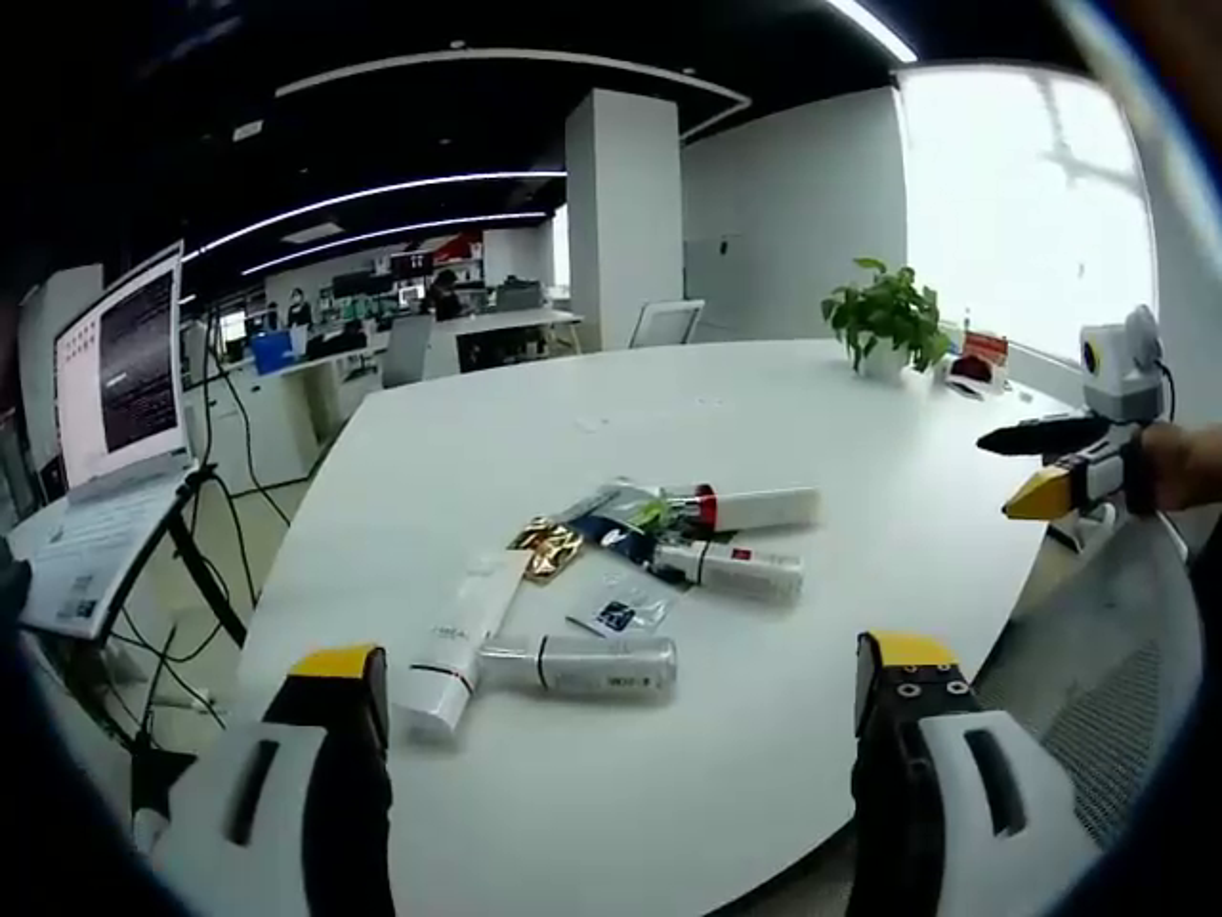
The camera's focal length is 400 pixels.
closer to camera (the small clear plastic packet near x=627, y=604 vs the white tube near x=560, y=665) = the white tube
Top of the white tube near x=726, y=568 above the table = 30 mm
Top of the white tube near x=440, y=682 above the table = 30 mm
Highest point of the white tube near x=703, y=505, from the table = 40 mm
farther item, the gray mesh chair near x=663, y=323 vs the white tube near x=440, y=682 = the gray mesh chair
